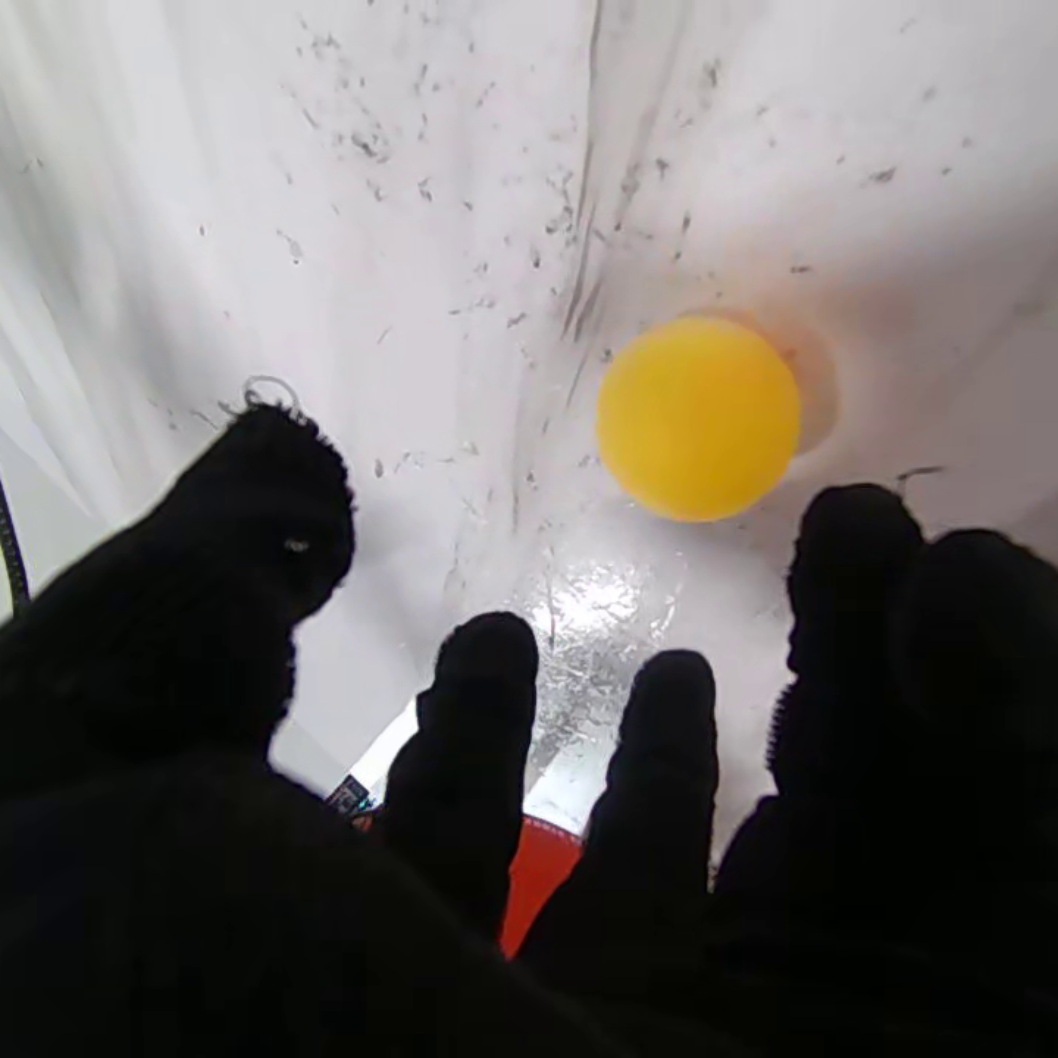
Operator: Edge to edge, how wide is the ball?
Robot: 0.037 metres.
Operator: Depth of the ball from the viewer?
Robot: 0.141 metres.
